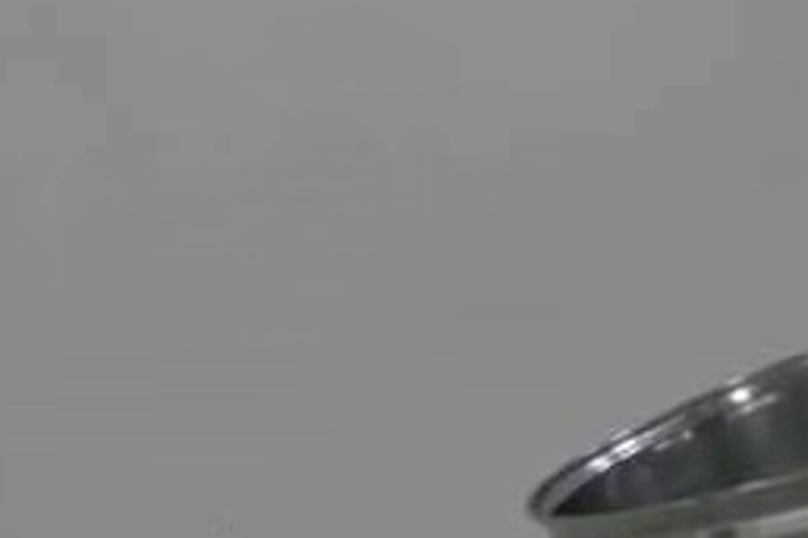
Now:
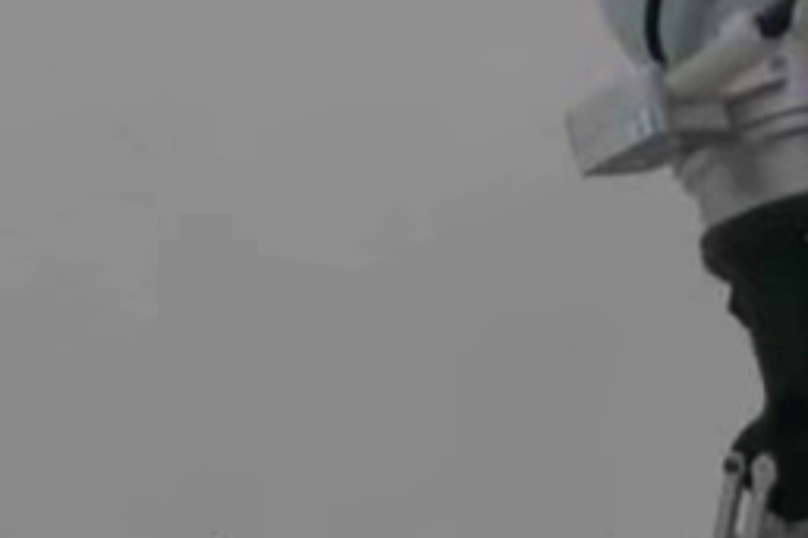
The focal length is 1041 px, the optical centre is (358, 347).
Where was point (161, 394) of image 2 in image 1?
[79, 281]
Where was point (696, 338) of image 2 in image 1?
[613, 235]
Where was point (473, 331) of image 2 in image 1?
[394, 224]
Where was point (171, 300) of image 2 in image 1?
[89, 185]
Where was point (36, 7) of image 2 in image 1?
out of view
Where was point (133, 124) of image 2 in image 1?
[49, 2]
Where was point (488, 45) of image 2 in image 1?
out of view
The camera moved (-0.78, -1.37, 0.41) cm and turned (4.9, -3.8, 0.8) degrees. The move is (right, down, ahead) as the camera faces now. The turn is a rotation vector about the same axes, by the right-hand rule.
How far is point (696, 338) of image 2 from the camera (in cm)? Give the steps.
Same point in image 1: (613, 235)
Lens distortion: small
Corrected for the turn = (613, 235) rotated by (-4.9, 3.8, -0.8) degrees = (685, 319)
Parallax in y = 319 − 338 = -19 px
Pixels from centre = 319 − 347 = -28 px
Depth = (focal length × move down − pixels from centre × move ahead) ÷ parallax = (1041 × (-1.37) − (-28) × 0.41) ÷ (-19) = (-1426.17 − (-11.48)) ÷ (-19) = -1414.69 ÷ (-19) = 74.5 cm
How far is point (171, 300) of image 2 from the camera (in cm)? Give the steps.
Same point in image 1: (89, 185)
Lens distortion: small
Corrected for the turn = (89, 185) rotated by (-4.9, 3.8, -0.8) degrees = (162, 280)
Parallax in y = 280 − 300 = -20 px
Pixels from centre = 280 − 347 = -67 px
Depth = (focal length × move down − pixels from centre × move ahead) ÷ parallax = (1041 × (-1.37) − (-67) × 0.41) ÷ (-20) = (-1426.17 − (-27.47)) ÷ (-20) = -1398.7 ÷ (-20) = 69.9 cm
